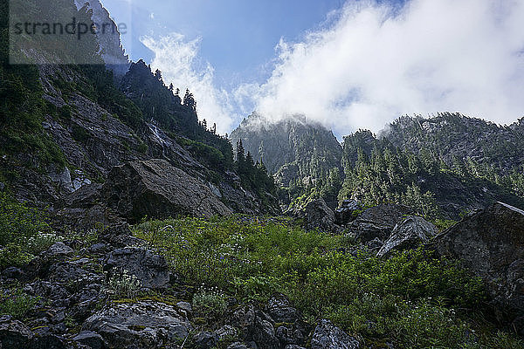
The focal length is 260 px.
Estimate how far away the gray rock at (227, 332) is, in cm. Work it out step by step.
Edges: (214, 332), (237, 330)
Physical span ≈ 34.1 cm
Span in pixels = √((237 − 214)² + (332 − 330)²) = 23 px
Depth = focal length × physical span ÷ span in pixels = 260 × 34.1 ÷ 23 = 385.5 cm
